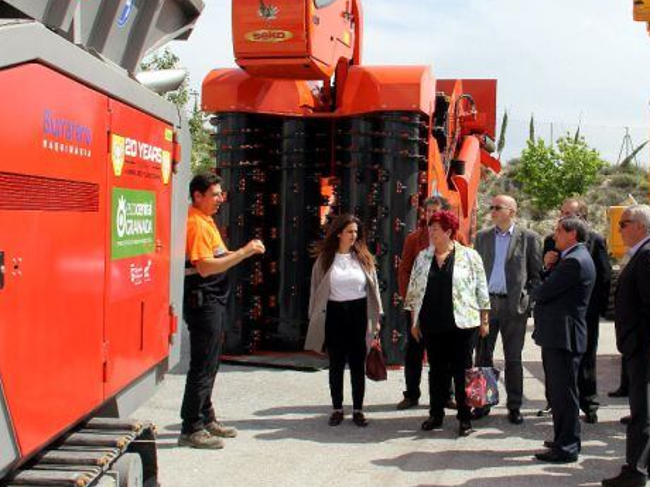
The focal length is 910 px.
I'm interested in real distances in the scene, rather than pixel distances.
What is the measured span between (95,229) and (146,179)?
80 cm

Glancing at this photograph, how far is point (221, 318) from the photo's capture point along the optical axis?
6.71 metres

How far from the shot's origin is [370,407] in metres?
8.37

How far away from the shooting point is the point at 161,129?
16.3 feet

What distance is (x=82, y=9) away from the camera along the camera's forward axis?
424 centimetres

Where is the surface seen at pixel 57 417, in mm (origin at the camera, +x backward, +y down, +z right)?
(-3492, 643, -986)

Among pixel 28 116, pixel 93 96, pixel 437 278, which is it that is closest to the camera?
pixel 28 116

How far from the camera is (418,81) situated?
393 inches

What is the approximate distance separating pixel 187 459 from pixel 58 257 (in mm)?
3381

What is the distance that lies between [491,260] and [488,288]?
331mm

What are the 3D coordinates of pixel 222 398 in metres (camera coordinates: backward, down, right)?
(-8.62, 1.44, -0.94)

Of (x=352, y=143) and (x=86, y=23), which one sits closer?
(x=86, y=23)

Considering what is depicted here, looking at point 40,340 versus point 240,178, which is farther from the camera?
point 240,178

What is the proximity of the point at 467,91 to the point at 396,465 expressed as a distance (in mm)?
8616

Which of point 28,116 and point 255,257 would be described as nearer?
point 28,116

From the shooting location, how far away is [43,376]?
11.0ft

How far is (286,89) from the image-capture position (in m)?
10.5

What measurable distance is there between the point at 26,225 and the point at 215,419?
437 centimetres

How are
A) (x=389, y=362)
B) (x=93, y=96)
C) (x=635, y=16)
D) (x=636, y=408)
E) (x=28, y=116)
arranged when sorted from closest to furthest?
(x=28, y=116)
(x=93, y=96)
(x=636, y=408)
(x=389, y=362)
(x=635, y=16)

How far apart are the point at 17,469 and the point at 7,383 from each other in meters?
0.72

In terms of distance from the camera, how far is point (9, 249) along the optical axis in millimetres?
3073

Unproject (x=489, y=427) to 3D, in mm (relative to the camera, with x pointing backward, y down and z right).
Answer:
(-7589, 1543, 1380)

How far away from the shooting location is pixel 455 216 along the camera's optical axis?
7.46 meters
